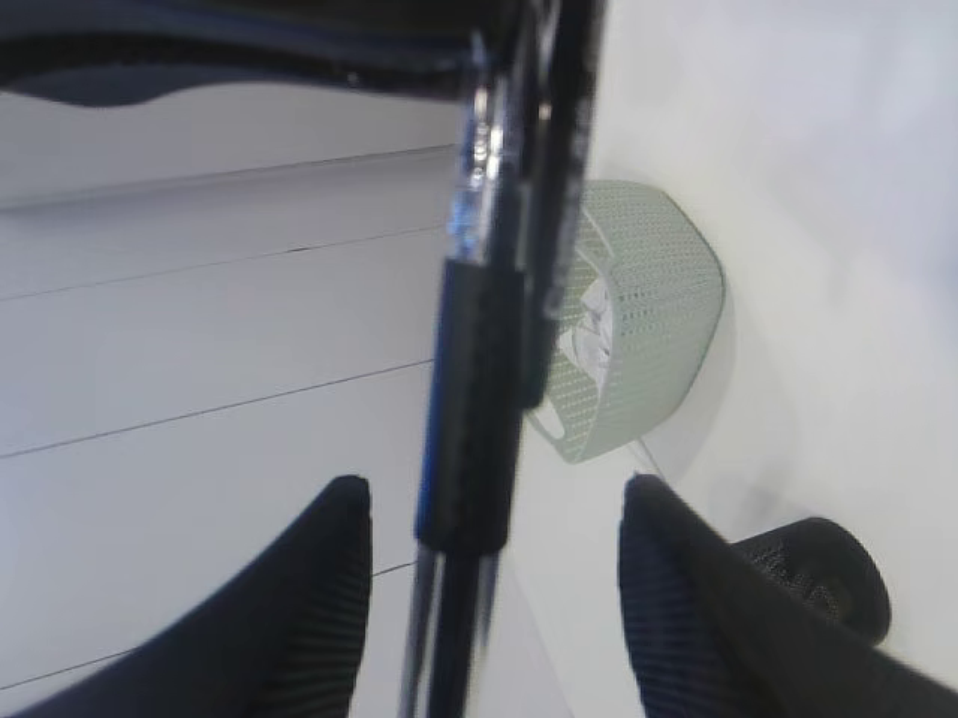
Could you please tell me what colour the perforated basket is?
Pale green
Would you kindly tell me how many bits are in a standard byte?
Eight bits
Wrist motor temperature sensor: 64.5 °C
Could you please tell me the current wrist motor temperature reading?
The wrist motor temperature is 64.5 °C.
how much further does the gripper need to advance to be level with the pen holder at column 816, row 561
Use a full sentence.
Measured along the approach axis, the fingertips are short of the pen holder at column 816, row 561 by 25.1 cm.
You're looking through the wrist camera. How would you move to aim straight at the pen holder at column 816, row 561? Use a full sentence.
The planar move that aligns the end effector with the pen holder at column 816, row 561 is 19.0 cm to the right and 20.2 cm down.
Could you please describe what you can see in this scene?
Two dark, ridged gripper fingers reach in from the edge of the view, with a blurry black and shiny metallic object close to the camera. Beyond them, a perforated basket with some white items inside and a dark mesh container rest on a pale surface. White panels with thin seams run along one side.
